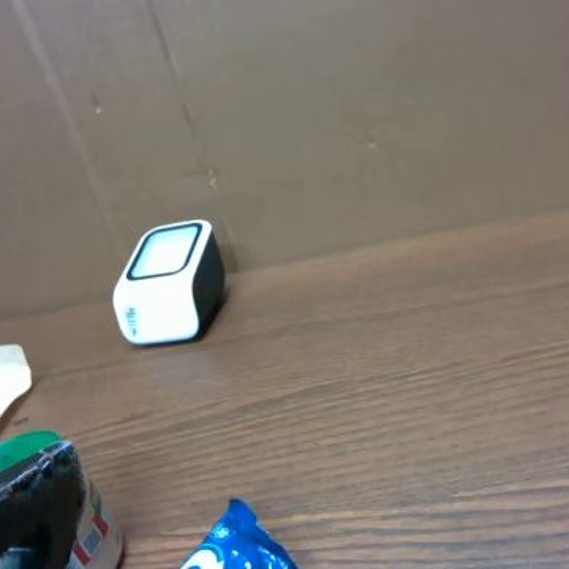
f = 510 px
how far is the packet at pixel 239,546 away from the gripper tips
19.0 centimetres
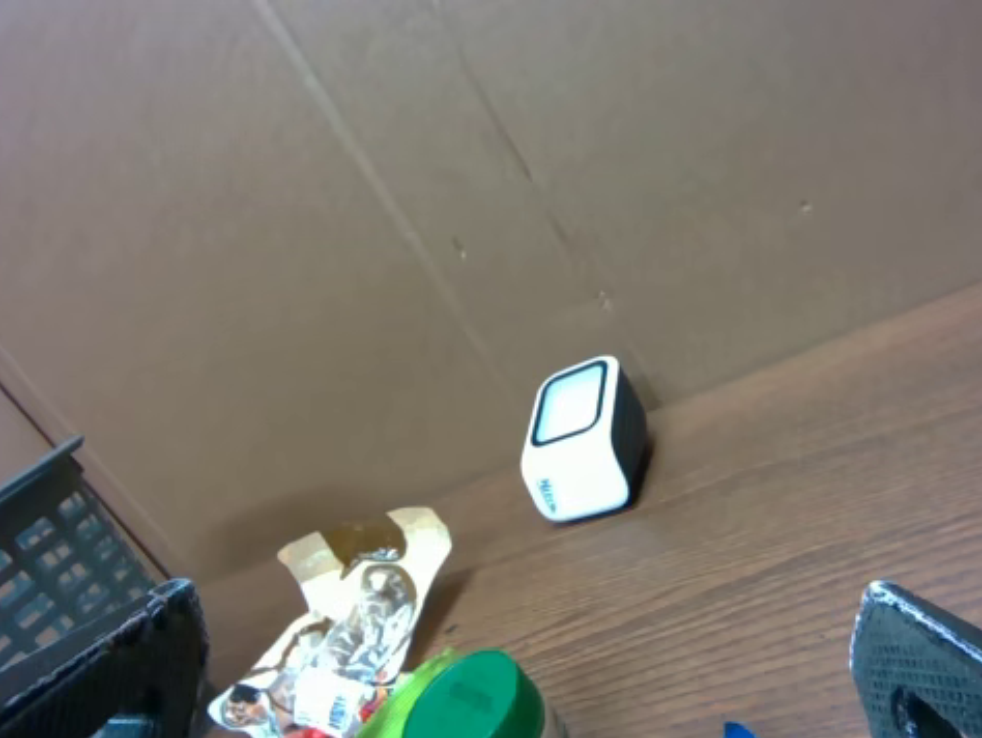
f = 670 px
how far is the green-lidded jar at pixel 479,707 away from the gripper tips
24.5 centimetres
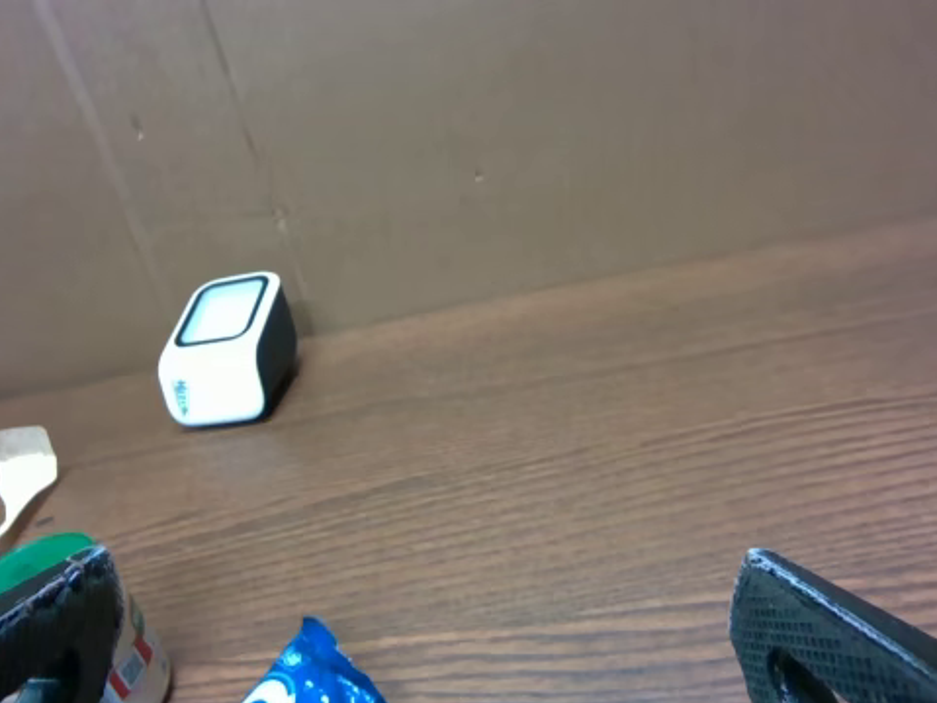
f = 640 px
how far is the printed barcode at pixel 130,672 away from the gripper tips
25.0 centimetres
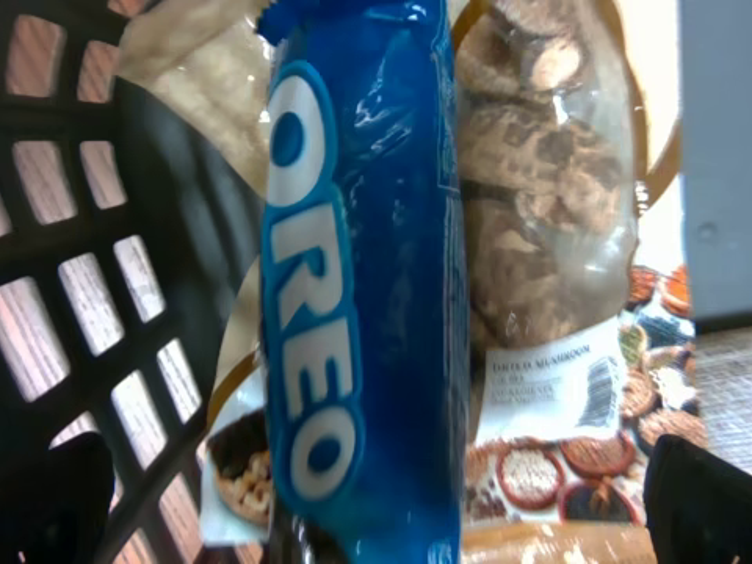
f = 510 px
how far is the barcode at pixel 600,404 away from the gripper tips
8.3 centimetres
